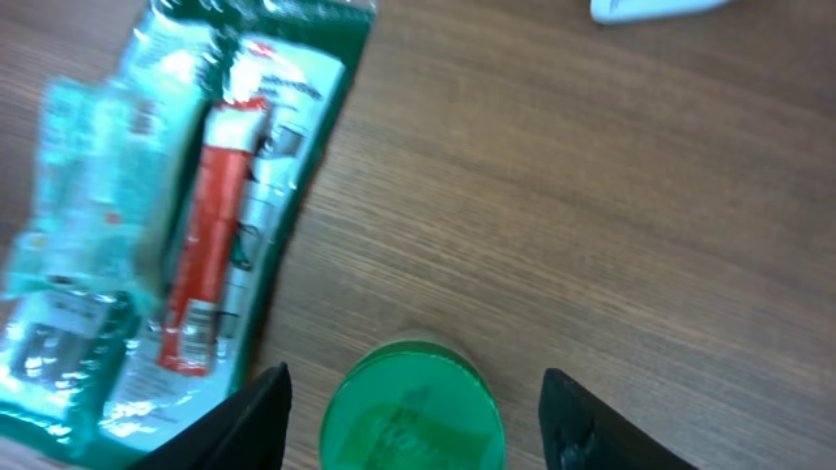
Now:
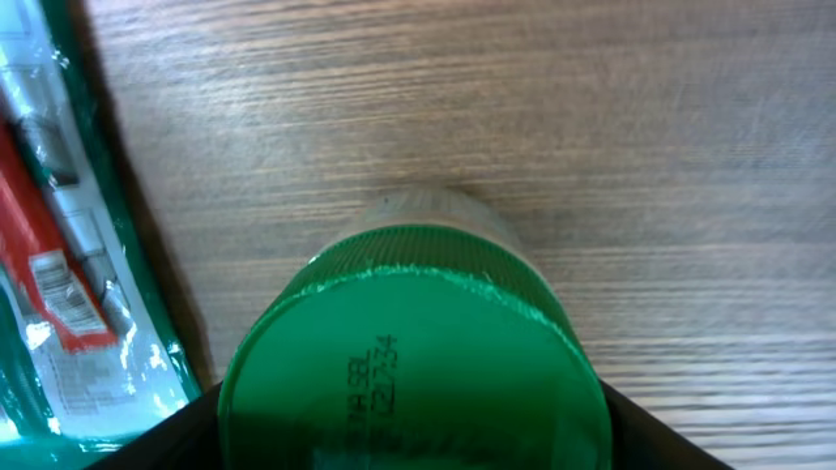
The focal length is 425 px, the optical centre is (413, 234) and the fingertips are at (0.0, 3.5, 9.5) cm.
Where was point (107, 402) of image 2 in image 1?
[154, 416]
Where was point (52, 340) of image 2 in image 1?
[152, 354]
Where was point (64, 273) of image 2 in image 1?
[207, 318]
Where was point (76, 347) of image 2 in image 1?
[170, 368]
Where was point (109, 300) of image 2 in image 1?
[216, 347]
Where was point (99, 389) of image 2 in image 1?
[158, 403]
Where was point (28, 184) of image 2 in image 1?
[225, 259]
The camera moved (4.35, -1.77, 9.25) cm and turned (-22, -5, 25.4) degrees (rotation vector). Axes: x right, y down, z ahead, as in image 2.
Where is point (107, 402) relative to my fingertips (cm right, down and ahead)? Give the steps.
In image 1: (154, 416)
Lens distortion: small
Without the rotation = (154, 416) rotated by (22, 5, -25.4) degrees = (281, 314)
Parallax in x = 281 − 107 = 174 px
Pixels from centre = 281 − 413 = -132 px
Depth = (focal length × move right − pixels from centre × move ahead) / parallax = (425 × 4.35 − (-132) × 9.25) / 174 = (1848.75 − (-1221)) / 174 = 3069.75 / 174 = 17.6 cm
Right of the camera ≈ -12.8 cm
Down from the camera ≈ 7.1 cm
Offset = (right, down, depth) − fingertips = (-12.8, 7.1, 17.6) − (0.0, 3.5, 9.5) = (-12.8, 3.6, 8.1) cm
Is that point where the fingertips would close? no
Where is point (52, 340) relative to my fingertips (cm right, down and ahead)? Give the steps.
In image 1: (152, 354)
Lens distortion: small
Without the rotation = (152, 354) rotated by (22, 5, -25.4) degrees = (250, 272)
Parallax in x = 250 − 52 = 198 px
Pixels from centre = 250 − 413 = -163 px
Depth = (focal length × move right − pixels from centre × move ahead) / parallax = (425 × 4.35 − (-163) × 9.25) / 198 = (1848.75 − (-1507.75)) / 198 = 3356.5 / 198 = 17.0 cm
Right of the camera ≈ -14.6 cm
Down from the camera ≈ 4.3 cm
Offset = (right, down, depth) − fingertips = (-14.6, 4.3, 17.0) − (0.0, 3.5, 9.5) = (-14.6, 0.8, 7.5) cm
Is that point where the fingertips would close? no
